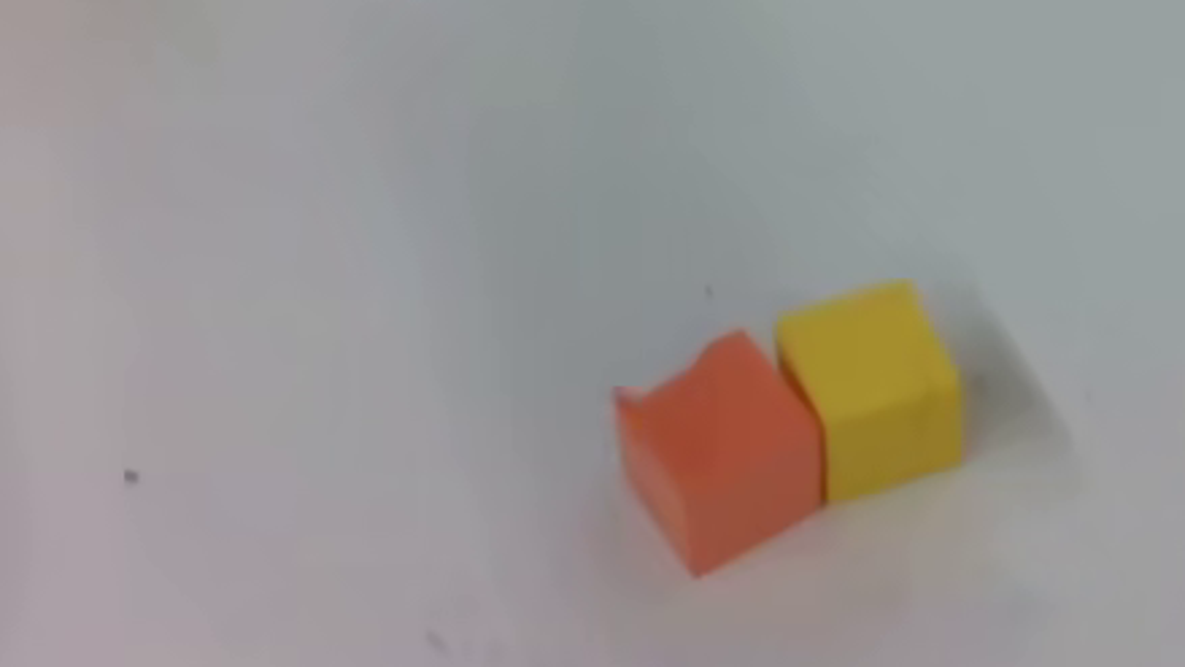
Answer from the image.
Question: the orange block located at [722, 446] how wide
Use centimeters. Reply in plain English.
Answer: The real width of the orange block located at [722, 446] is roughly 4.6 centimeters.

